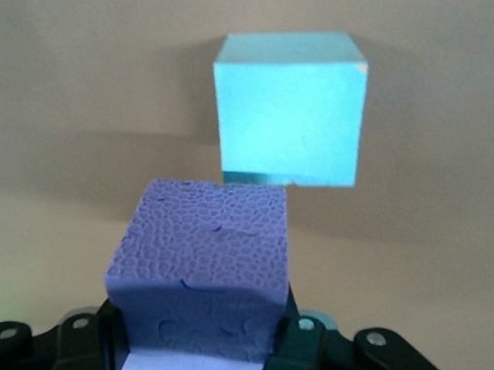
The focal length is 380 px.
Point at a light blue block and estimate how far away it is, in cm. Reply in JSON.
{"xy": [291, 109], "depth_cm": 15.8}
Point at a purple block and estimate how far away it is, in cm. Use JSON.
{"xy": [202, 276], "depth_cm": 11.6}
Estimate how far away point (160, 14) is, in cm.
20.0
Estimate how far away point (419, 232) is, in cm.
25.3
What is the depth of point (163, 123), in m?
0.232
